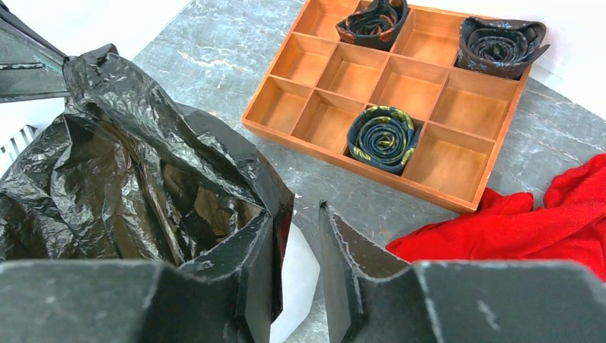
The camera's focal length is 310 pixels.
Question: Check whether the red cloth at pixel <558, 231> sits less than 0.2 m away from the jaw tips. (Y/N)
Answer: N

